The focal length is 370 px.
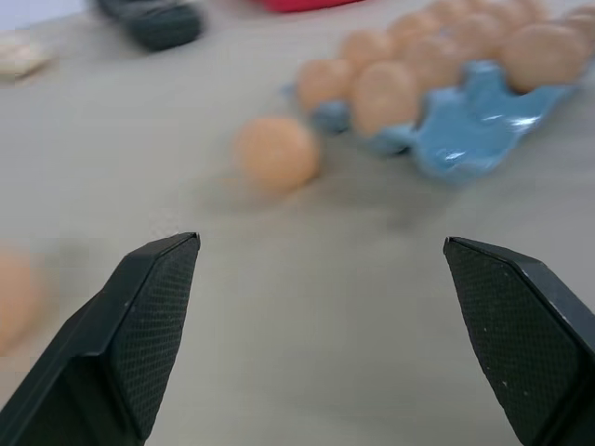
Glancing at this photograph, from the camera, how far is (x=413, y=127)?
0.628ft

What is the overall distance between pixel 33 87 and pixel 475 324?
0.44 metres

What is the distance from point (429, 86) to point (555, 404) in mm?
172

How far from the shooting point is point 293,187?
194 millimetres

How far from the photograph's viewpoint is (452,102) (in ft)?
0.62

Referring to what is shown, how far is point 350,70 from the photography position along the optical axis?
0.22m

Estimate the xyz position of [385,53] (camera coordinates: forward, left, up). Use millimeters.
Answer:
(221, -53, 104)

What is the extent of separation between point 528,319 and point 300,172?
13.9cm

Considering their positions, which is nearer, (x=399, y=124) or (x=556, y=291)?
(x=556, y=291)

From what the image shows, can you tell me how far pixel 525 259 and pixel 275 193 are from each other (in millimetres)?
132

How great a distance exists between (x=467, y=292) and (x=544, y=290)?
0.03m

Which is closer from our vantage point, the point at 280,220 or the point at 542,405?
the point at 542,405

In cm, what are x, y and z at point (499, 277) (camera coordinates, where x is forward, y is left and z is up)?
(7.6, -4.2, -1.1)

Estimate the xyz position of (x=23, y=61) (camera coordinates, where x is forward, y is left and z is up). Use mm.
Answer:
(400, 302, 181)

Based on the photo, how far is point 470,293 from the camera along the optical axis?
3.49 inches

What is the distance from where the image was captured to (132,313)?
0.205 ft

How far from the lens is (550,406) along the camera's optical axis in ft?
0.20

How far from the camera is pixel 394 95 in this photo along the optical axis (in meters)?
0.19

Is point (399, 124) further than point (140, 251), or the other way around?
point (399, 124)

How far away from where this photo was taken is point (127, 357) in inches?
2.42
